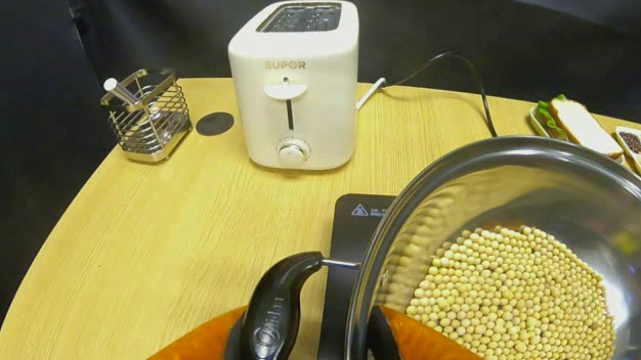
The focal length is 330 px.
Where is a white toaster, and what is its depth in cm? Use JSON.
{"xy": [293, 50], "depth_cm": 24.9}
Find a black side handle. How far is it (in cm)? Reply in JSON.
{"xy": [270, 326], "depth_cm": 11.0}
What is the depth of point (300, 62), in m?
0.255
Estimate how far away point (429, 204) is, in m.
0.174
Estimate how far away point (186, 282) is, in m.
0.241
